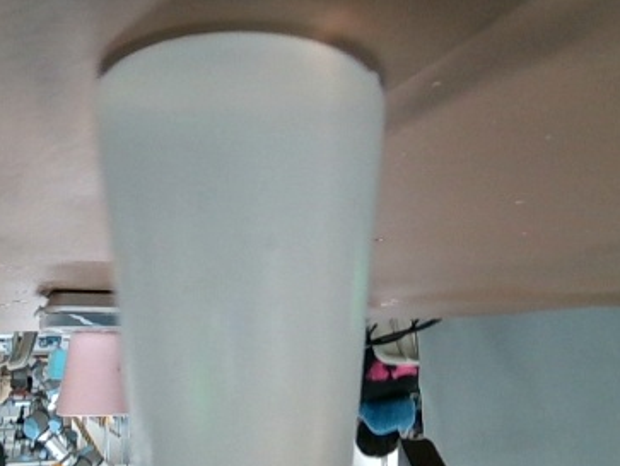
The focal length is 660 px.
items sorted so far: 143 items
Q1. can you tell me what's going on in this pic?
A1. it's an upside-down view of a big whitish tapered object on a brownish surface, with a smaller pink object and some clutter in the background.

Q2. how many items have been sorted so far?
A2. 143 items have been sorted so far.

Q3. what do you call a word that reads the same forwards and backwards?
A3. it's called a palindrome.

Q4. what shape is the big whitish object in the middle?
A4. it's a rounded cylinder that tapers a bit toward one end.

Q5. What depth does the camera see the whitish bottle at pixel (236, 309) at in centimetres?
A5. 14.0cm

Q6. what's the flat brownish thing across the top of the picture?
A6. a tabletop, seen upside down

